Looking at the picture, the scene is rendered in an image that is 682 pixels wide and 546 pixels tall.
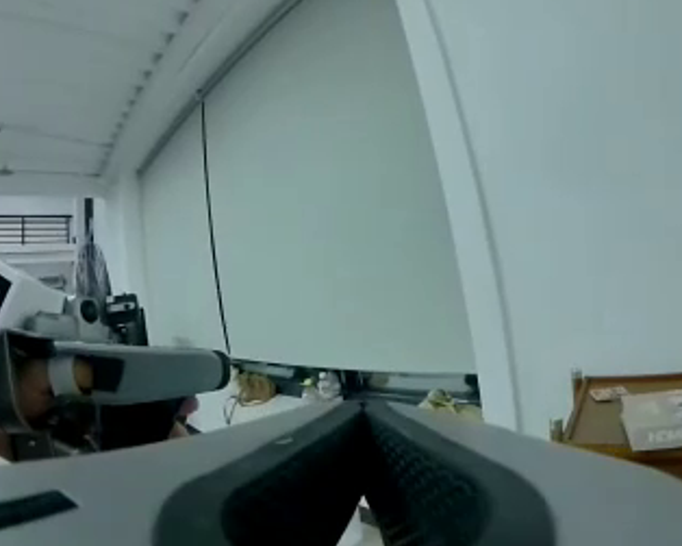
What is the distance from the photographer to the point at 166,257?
9.222 ft

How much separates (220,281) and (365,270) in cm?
123.1

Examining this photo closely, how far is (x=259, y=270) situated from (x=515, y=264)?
1.38 meters

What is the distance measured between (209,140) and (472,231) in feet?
6.70

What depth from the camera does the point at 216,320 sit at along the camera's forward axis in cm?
221.1

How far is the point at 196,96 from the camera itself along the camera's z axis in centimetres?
227.2

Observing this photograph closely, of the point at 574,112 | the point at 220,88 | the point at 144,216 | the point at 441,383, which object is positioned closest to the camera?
the point at 574,112

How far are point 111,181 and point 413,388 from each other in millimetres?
4213

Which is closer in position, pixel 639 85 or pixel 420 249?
pixel 639 85

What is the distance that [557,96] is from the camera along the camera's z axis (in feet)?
2.04

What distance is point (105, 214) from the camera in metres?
3.94

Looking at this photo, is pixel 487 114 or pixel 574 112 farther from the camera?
pixel 487 114

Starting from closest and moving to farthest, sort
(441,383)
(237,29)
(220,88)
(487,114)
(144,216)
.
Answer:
(487,114) → (441,383) → (237,29) → (220,88) → (144,216)

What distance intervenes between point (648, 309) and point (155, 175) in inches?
143.88

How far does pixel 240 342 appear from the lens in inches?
79.55

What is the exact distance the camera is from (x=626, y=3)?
450mm

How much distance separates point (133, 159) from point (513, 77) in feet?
12.36

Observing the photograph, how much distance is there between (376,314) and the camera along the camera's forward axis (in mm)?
1279

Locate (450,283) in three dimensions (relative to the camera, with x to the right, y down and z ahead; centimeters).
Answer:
(36.4, 4.0, 105.8)

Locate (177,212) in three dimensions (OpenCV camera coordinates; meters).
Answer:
(-1.376, -0.485, 2.584)

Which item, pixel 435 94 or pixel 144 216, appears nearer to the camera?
pixel 435 94

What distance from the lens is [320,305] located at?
4.907 ft

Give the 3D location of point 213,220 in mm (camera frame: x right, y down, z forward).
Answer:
(-866, -342, 2150)
